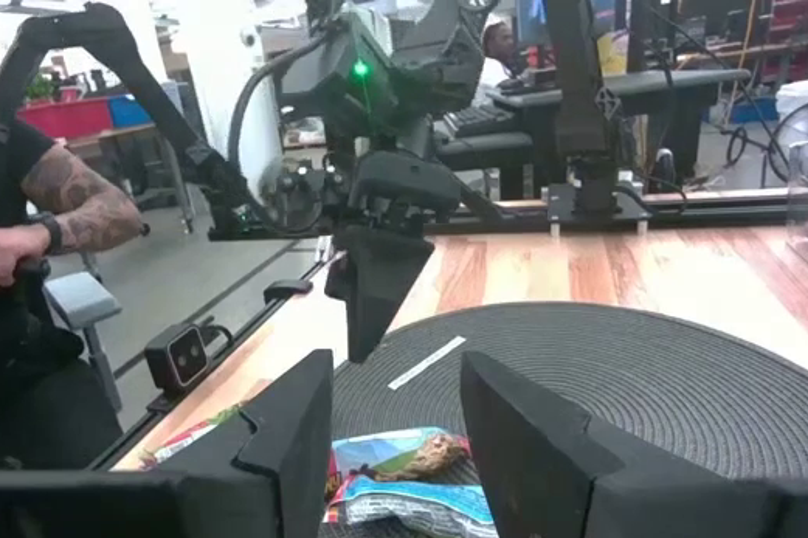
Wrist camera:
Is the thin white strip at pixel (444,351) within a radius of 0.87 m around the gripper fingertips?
yes
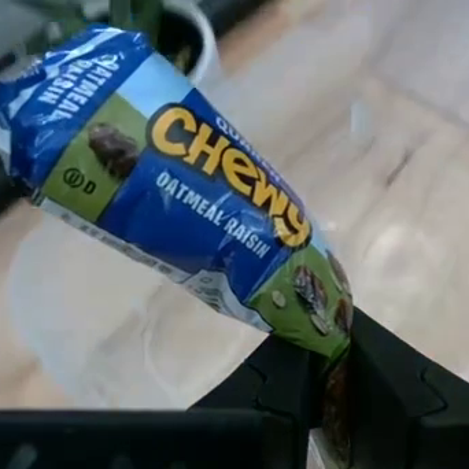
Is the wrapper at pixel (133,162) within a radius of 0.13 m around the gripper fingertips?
yes
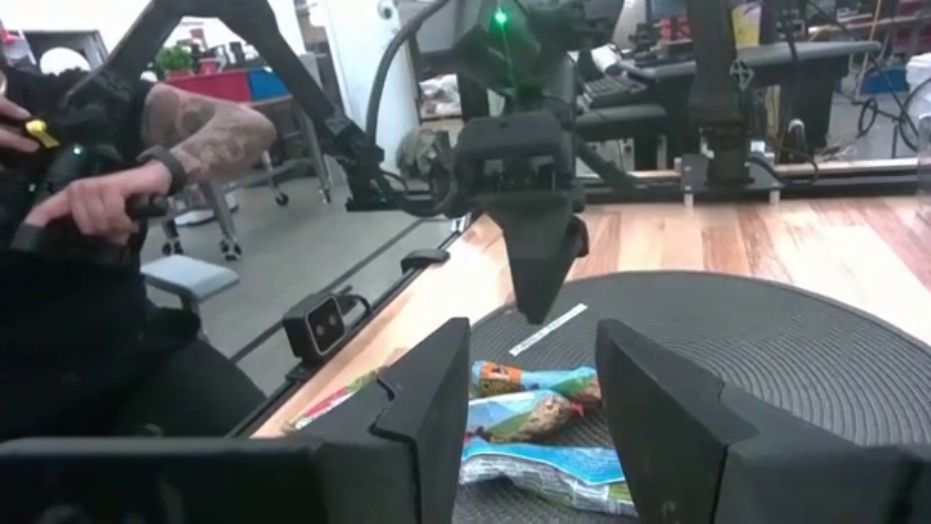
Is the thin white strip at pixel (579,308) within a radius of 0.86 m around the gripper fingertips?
yes
